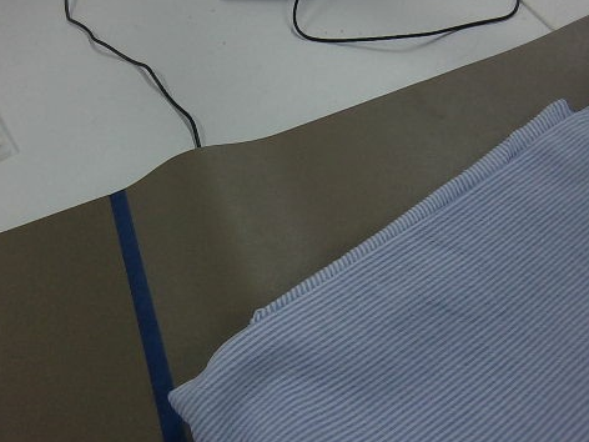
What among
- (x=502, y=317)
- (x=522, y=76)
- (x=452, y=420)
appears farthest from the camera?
(x=522, y=76)

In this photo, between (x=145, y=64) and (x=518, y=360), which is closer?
(x=518, y=360)

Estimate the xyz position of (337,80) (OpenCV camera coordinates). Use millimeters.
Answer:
(41, -132, 548)

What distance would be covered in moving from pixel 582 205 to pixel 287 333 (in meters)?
0.175

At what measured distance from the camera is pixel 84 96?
22.87 inches

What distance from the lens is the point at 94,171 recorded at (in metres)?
0.519

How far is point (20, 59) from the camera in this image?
633mm

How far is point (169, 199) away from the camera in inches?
13.65

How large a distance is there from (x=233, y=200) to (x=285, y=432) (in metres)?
0.146

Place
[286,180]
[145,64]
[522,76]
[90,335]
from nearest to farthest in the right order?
[90,335]
[286,180]
[522,76]
[145,64]

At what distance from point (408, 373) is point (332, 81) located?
0.350 meters

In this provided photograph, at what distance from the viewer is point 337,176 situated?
1.122 ft

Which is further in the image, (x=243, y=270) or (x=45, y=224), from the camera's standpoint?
(x=45, y=224)

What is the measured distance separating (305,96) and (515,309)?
1.050ft

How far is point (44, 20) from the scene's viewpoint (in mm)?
671

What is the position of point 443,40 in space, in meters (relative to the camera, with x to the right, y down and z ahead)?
(0.145, -0.175, 0.562)

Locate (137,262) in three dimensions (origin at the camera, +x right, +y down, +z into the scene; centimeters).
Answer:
(-8.7, 2.3, 32.4)

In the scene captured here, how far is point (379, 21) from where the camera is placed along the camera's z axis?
1.938 feet

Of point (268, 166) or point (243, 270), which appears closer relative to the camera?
point (243, 270)

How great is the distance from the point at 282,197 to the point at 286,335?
104 millimetres

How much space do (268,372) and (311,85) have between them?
35.5cm

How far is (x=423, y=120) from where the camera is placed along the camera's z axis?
35.8cm

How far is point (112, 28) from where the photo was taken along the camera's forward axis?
2.112ft
